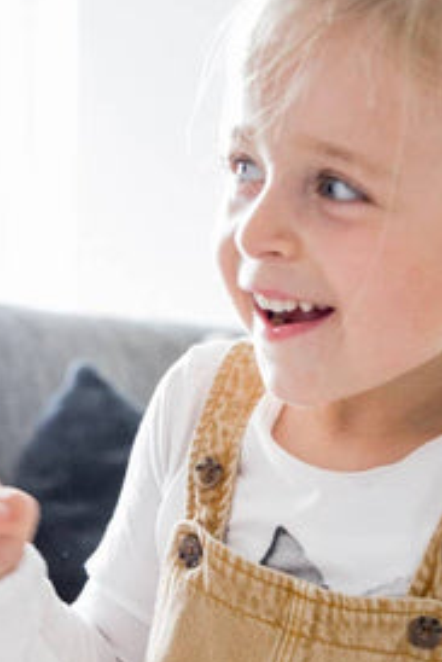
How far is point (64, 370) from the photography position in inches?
101

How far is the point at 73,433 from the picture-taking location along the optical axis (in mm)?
2313

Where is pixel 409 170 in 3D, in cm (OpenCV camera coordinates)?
(10, -8, 98)

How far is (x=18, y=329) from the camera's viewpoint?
257 centimetres

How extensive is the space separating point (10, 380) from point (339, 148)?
1.58m

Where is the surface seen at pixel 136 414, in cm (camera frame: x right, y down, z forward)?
(-11, 10, 234)

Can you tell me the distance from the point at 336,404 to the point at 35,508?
20 cm

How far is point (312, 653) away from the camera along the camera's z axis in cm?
97

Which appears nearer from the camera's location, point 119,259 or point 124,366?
point 124,366

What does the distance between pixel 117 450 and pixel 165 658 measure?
129cm

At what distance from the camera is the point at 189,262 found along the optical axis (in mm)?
3586

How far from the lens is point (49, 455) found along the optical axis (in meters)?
2.30

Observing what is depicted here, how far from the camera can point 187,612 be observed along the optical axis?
101 cm

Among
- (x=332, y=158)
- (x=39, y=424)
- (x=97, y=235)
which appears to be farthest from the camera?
(x=97, y=235)

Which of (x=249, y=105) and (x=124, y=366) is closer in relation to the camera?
(x=249, y=105)

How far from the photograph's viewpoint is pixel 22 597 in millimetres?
982

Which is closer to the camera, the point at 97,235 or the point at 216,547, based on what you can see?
the point at 216,547

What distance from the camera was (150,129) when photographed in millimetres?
3530

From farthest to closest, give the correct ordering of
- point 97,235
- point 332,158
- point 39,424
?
point 97,235 → point 39,424 → point 332,158

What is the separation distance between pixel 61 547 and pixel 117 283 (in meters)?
1.32

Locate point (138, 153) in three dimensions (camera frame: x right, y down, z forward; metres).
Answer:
(-0.15, -0.33, 3.51)

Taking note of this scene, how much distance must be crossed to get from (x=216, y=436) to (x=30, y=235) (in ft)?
8.22

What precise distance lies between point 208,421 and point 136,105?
97.2 inches
